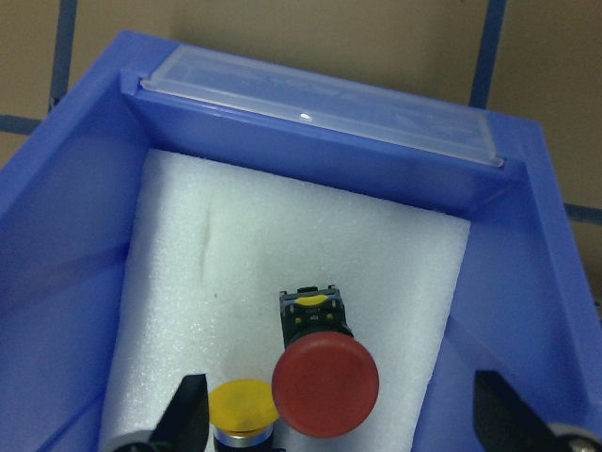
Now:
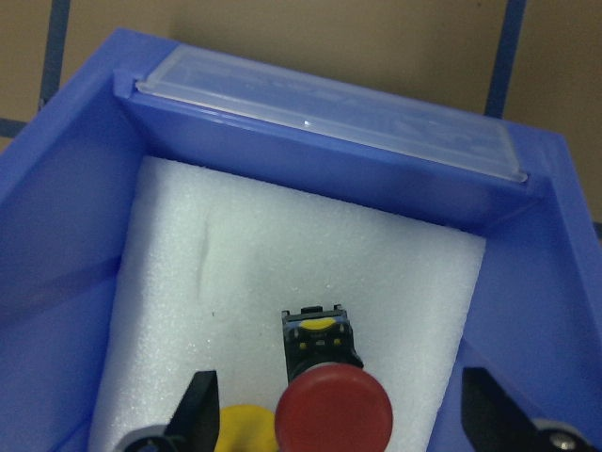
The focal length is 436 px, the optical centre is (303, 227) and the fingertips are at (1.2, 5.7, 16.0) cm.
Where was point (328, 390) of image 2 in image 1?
[318, 355]
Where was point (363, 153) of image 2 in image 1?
[355, 143]
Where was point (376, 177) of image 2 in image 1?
[367, 165]
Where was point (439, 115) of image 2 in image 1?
[426, 106]
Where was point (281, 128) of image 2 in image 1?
[279, 121]
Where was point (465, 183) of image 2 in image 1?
[448, 169]
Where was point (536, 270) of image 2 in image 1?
[514, 250]
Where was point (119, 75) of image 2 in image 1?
[126, 74]
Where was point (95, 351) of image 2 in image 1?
[106, 331]
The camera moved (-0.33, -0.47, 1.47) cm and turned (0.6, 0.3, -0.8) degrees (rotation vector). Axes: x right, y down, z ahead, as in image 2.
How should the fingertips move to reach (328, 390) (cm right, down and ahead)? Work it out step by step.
In image 1: (318, 355)
Lens distortion: small
Corrected for the turn = (318, 355) rotated by (-0.6, -0.3, 0.8) degrees = (314, 360)
Parallax in y = 360 - 390 = -30 px
Pixels from centre = 360 - 227 = 133 px
Depth = (focal length × move down - pixels from centre × move ahead) / parallax = (436 × (-0.47) - 133 × 1.47) / (-30) = (-204.92 - 195.51) / (-30) = -400.43 / (-30) = 13.3 cm
Right of the camera = (x - centre x) × depth / focal length = (328 - 303) × 13.3 / 436 = 0.8 cm
Down from the camera = (y - centre y) × depth / focal length = (390 - 227) × 13.3 / 436 = 5.0 cm
Offset = (right, down, depth) - fingertips = (0.8, 5.0, 13.3) - (1.2, 5.7, 16.0) = (-0.4, -0.7, -2.7) cm
If I closed now, would that point be between the fingertips? maybe
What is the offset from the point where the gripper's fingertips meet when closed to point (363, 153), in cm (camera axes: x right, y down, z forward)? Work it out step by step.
In image 1: (355, 143)
Lens distortion: small
Corrected for the turn = (355, 143) rotated by (-0.6, -0.3, 0.8) degrees = (354, 148)
Parallax in x = 354 - 363 = -9 px, too small to triangulate
Depth by eye ≈ 17.4 cm
Right of the camera = (x - centre x) × depth / focal length = (363 - 303) × 17.4 / 436 = 2.4 cm
Down from the camera = (y - centre y) × depth / focal length = (153 - 227) × 17.4 / 436 = -3.0 cm
Offset = (right, down, depth) - fingertips = (2.4, -3.0, 17.4) - (1.2, 5.7, 16.0) = (1.2, -8.7, 1.4) cm
If I closed now, would that point be between the fingertips? no
